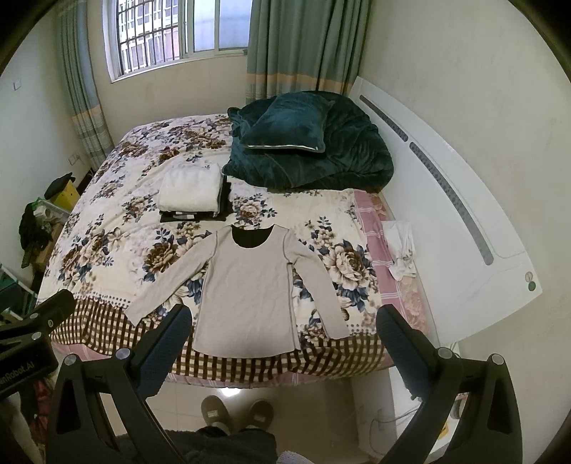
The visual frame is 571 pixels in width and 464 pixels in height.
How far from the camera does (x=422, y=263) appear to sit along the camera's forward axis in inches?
30.30

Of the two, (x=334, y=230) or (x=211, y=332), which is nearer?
(x=211, y=332)

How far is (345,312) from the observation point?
669mm

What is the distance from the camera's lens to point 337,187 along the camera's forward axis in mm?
1002

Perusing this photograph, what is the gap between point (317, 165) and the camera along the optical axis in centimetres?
89.4

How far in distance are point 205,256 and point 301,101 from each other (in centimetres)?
95.2

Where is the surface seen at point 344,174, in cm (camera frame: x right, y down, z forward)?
(28.8, -32.0, 95.8)

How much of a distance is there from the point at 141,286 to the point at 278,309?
0.48 meters

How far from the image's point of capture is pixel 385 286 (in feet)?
2.43

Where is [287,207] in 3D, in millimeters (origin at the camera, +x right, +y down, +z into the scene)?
(21, -150, 913)

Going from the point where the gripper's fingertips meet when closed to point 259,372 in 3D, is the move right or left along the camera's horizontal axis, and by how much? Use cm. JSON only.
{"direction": "left", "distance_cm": 6.8}

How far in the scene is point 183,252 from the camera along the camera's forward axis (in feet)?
2.43

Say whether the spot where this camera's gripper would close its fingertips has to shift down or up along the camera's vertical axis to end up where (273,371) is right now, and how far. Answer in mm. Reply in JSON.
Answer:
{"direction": "down", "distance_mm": 317}

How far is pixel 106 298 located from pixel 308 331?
28.45 inches

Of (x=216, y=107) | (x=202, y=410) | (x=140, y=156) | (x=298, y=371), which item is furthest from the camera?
(x=216, y=107)

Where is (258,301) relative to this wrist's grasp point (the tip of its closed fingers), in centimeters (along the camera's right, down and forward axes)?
(-7.6, 14.3, 53.0)

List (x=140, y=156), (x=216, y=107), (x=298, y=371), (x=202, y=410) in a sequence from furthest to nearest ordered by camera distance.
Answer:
(x=216, y=107)
(x=140, y=156)
(x=202, y=410)
(x=298, y=371)

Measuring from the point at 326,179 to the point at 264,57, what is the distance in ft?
3.63

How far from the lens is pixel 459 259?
1.889 feet

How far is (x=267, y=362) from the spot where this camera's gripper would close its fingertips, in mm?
525

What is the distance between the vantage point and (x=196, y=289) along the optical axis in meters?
0.67

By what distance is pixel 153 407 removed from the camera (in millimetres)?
713

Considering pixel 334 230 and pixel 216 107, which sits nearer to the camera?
pixel 334 230

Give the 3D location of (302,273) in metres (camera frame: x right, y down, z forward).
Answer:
(0.065, 0.103, 0.729)

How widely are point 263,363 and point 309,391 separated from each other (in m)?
0.52

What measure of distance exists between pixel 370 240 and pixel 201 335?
0.72 meters

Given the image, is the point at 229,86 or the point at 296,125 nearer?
the point at 296,125
